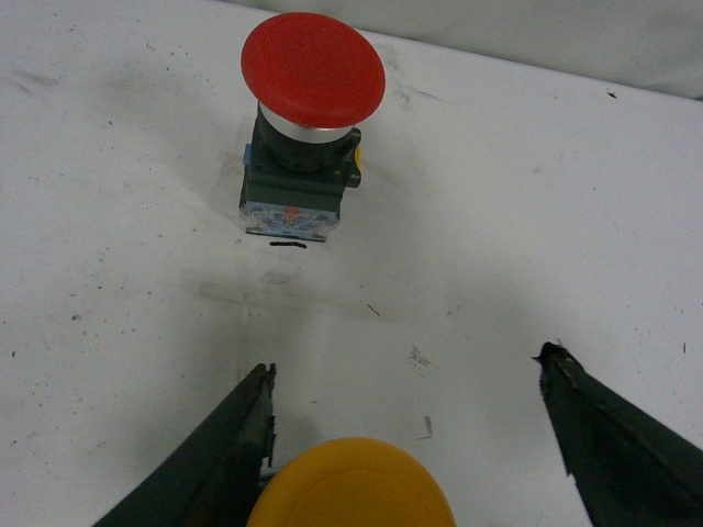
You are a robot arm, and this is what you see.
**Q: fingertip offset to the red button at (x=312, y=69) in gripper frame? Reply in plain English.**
Head 1.8cm left, 5.8cm up and 4.8cm forward.

